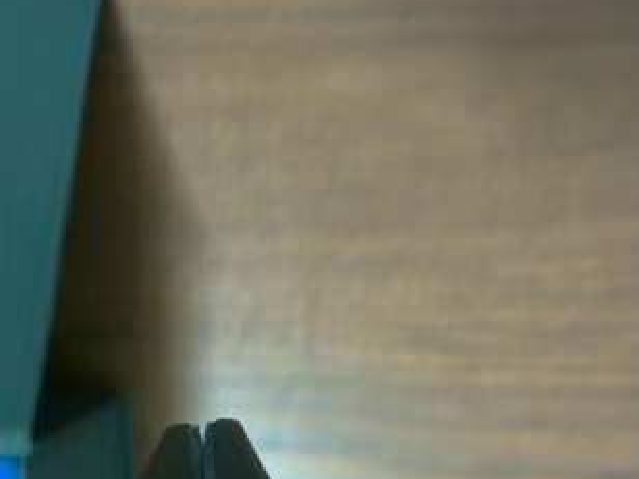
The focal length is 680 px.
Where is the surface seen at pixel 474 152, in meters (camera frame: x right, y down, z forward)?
(0.051, -0.030, 0.243)

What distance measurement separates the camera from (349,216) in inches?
9.65

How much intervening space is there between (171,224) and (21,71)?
7.7cm

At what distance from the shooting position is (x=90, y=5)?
0.234 metres

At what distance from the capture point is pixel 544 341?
242mm

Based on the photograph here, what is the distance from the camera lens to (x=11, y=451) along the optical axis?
0.168 meters

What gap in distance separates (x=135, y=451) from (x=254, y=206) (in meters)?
0.103

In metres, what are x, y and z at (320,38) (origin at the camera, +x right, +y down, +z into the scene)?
(0.000, -0.073, 0.246)

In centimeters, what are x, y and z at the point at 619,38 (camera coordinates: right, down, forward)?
(9.7, -6.6, 24.1)

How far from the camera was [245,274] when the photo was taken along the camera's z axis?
0.247 meters

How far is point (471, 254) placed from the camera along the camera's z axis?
243mm

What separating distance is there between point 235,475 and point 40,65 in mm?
192

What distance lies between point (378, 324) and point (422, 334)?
1.5cm

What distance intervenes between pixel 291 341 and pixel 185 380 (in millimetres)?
42

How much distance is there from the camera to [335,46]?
0.246 meters

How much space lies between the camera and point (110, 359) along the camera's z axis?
0.816ft

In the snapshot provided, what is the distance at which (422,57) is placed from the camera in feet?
0.801
